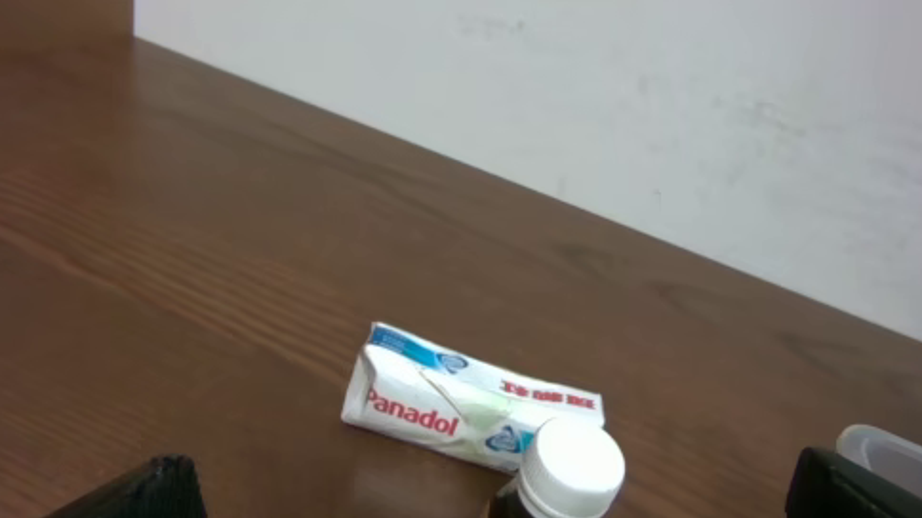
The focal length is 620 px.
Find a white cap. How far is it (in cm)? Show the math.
Position in the image: (572, 473)
Edge pixels: (526, 453), (614, 497)
Size in the image = sqrt((614 - 526)^2 + (497 - 453)^2) = 98 px
Real size: about 2.9 cm
Depth = focal length * real size / size in the image = 620 * 2.9 / 98 = 18.3 cm
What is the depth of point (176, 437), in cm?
28.3
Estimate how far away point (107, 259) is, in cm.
37.1
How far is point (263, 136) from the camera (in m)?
0.569
